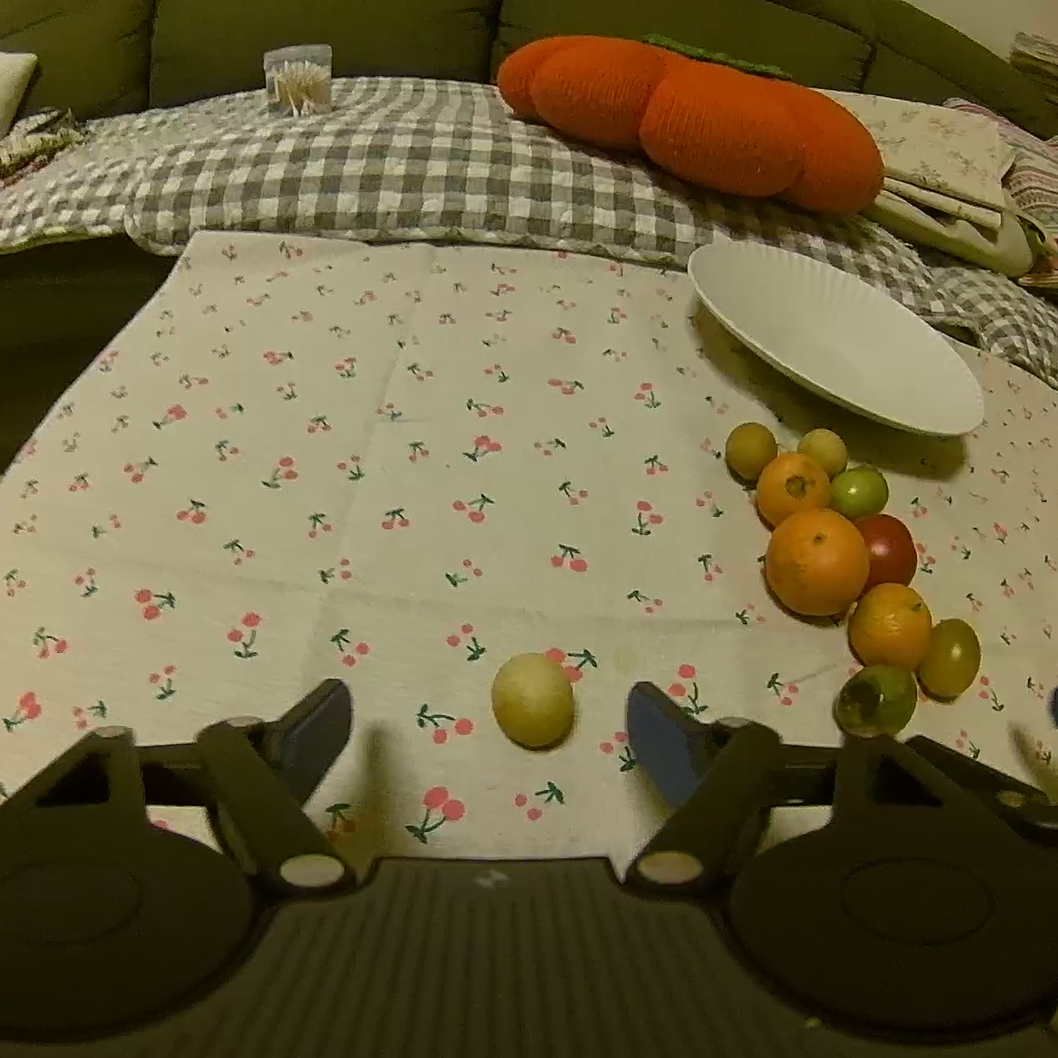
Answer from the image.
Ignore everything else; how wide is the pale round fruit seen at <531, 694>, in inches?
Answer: 0.9 in.
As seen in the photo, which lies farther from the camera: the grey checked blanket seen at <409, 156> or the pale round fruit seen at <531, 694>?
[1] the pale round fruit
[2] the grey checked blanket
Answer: [2]
